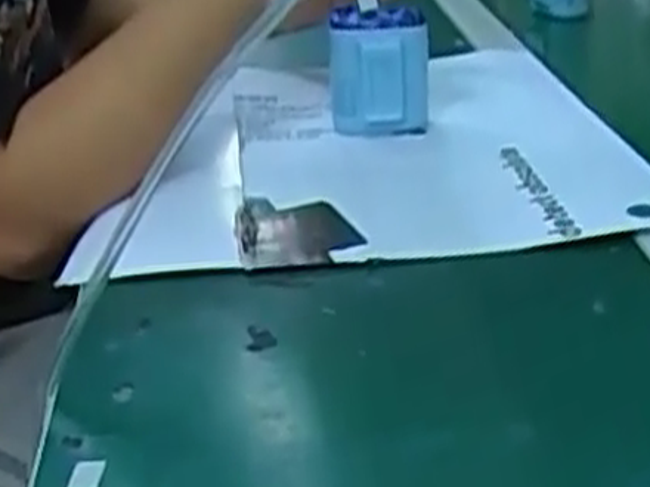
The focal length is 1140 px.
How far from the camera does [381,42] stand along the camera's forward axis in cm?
74.0

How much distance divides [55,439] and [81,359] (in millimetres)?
40

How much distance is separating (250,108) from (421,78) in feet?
0.460

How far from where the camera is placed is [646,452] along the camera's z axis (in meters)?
0.435

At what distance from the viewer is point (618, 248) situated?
0.594 m

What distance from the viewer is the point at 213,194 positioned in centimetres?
73.6

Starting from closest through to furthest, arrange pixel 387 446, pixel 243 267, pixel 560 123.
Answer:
pixel 387 446, pixel 243 267, pixel 560 123

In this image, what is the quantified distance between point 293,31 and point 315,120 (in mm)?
64

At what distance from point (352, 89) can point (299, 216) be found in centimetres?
13.4

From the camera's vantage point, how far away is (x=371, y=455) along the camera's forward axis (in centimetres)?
46.2

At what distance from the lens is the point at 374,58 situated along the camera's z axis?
2.424ft

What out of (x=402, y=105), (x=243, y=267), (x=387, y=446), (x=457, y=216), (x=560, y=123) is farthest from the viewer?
(x=457, y=216)

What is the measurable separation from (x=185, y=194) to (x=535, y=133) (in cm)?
26.0

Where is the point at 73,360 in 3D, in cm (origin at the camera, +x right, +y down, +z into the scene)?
(-10.8, 5.1, 49.5)

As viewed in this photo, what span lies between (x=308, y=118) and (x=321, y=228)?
0.565 feet

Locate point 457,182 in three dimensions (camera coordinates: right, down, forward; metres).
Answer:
(0.100, -0.047, 0.861)

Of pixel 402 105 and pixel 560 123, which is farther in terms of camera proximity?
pixel 560 123

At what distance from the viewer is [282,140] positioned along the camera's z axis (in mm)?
806

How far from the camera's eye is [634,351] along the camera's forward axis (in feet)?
1.733

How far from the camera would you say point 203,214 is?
2.429 ft

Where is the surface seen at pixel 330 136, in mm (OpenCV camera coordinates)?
(4, -74, 790)

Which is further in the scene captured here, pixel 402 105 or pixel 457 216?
pixel 457 216
